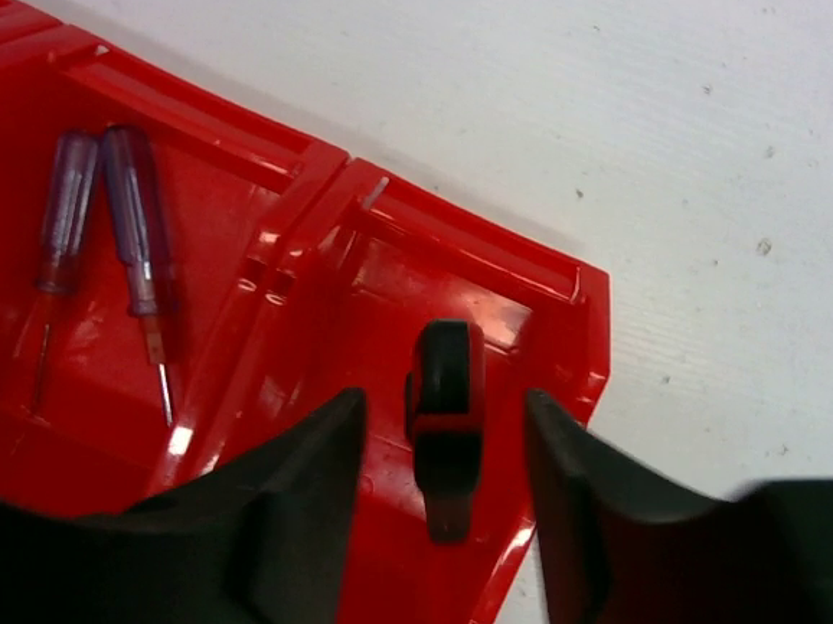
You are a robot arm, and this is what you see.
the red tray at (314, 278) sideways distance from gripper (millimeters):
left: 48
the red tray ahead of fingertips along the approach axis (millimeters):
63
